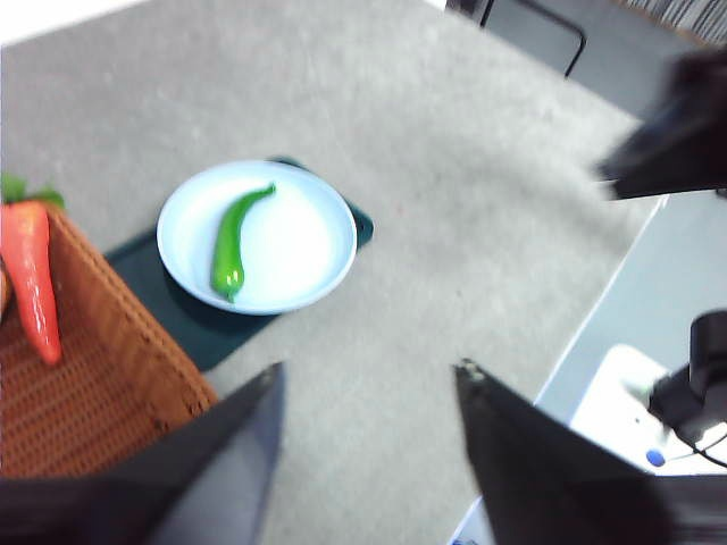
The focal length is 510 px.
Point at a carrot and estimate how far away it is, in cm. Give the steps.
Location: (24, 235)
Opposite edges: (21, 202), (35, 347)
Span in the image = √((35 - 21)² + (347 - 202)²) = 146 px
Physical span ≈ 12.4 cm
Distance from the camera = focal length · physical span / span in the image = 510 · 12.4 / 146 = 43.3 cm
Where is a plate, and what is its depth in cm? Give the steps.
Location: (299, 232)
Opposite edges: (157, 237), (356, 237)
Span in the image = 356 - 157 = 199 px
Physical span ≈ 20.2 cm
Distance from the camera = focal length · physical span / span in the image = 510 · 20.2 / 199 = 51.8 cm
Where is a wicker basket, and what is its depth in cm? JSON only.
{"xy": [125, 386], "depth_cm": 43.8}
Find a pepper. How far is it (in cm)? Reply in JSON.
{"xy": [228, 273], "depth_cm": 49.7}
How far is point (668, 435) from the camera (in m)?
0.546
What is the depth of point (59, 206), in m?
0.502
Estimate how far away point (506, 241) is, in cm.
63.3
